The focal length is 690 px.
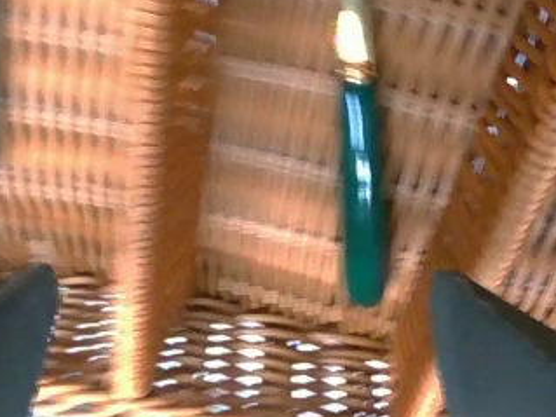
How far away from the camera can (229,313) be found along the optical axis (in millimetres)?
251

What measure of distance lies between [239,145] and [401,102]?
0.051 metres

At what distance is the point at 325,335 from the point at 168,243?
83 millimetres

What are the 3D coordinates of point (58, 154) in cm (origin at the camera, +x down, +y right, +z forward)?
(-1.8, -7.3, 22.5)

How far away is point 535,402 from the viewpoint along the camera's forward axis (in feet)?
0.300

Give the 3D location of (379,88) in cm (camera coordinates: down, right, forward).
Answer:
(-3.4, 2.8, 19.2)

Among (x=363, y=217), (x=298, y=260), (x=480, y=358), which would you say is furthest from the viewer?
(x=298, y=260)

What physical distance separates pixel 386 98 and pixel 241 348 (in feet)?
0.336

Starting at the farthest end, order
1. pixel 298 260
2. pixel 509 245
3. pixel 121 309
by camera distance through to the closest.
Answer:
1. pixel 298 260
2. pixel 121 309
3. pixel 509 245

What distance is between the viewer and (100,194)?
9.13 inches

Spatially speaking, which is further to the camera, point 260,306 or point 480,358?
point 260,306

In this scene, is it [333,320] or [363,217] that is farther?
[333,320]

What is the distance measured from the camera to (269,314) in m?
0.251

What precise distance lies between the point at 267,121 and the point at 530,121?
0.082 meters

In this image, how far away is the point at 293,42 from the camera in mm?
189

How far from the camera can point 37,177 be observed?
0.759 feet

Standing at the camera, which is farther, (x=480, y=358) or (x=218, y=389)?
(x=218, y=389)

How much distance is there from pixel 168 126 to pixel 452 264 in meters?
0.084

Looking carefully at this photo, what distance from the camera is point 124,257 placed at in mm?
176

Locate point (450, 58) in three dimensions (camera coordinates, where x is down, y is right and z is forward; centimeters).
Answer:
(-4.0, 4.6, 18.4)

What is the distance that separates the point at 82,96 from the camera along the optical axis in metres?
0.210

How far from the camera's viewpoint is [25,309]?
0.131 metres

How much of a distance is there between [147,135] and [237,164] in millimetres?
65
